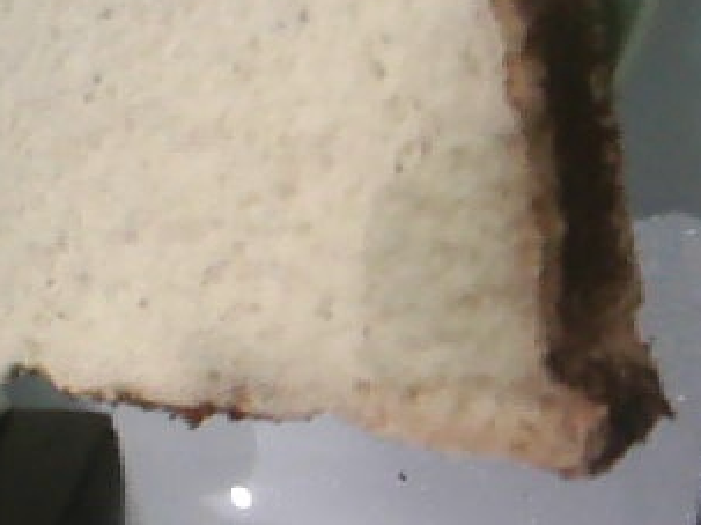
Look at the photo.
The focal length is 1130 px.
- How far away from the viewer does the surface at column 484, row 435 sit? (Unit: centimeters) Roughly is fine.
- Somewhere near 13 cm.
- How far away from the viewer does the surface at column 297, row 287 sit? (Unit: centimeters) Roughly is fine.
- Somewhere near 14 cm.
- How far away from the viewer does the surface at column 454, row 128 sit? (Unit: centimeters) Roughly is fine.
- Somewhere near 12 cm.
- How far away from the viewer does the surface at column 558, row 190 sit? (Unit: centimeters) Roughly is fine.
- Somewhere near 12 cm.
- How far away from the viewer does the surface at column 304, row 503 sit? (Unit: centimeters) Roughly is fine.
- Somewhere near 23 cm.
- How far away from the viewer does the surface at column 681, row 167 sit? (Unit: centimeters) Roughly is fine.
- Somewhere near 15 cm.
